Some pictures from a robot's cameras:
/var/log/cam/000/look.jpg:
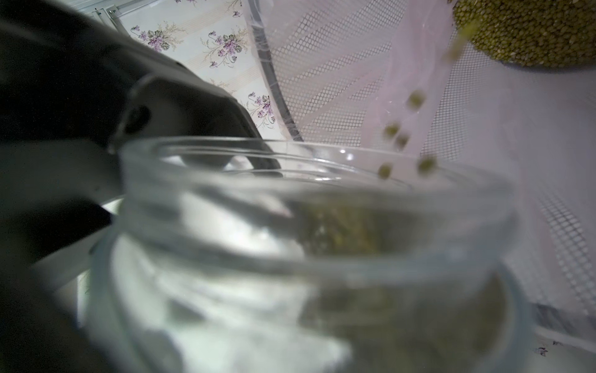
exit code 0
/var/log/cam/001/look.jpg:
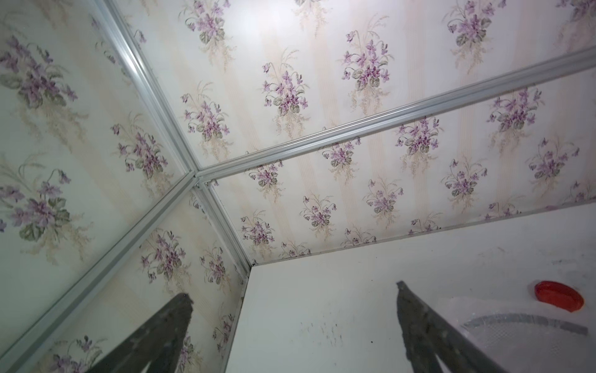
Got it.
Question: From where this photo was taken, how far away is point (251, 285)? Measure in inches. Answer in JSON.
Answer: {"answer_in": 28.2}

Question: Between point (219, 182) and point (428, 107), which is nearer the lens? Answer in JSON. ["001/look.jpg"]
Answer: {"answer": "point (428, 107)"}

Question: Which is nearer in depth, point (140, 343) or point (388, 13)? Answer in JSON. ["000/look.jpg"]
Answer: {"answer": "point (140, 343)"}

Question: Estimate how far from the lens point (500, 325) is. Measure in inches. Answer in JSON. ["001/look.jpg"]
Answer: {"answer_in": 8.8}

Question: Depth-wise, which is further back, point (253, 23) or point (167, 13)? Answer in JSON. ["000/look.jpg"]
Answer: {"answer": "point (167, 13)"}

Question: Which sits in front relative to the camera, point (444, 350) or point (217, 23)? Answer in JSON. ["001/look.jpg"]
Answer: {"answer": "point (444, 350)"}

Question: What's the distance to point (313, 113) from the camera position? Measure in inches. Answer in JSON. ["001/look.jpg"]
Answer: {"answer_in": 22.3}

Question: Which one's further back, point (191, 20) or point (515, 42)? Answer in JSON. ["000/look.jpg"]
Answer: {"answer": "point (191, 20)"}

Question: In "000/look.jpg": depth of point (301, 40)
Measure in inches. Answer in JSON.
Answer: {"answer_in": 6.6}

